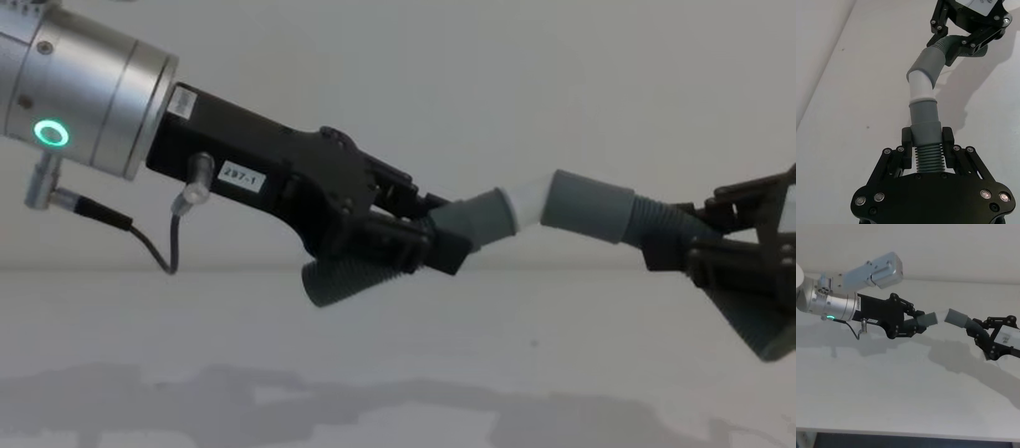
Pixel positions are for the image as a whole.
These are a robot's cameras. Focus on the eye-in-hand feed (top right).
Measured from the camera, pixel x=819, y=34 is 51.9 cm away.
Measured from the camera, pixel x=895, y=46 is 46.5 cm away.
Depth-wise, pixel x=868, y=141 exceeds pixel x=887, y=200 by 20.0 cm.
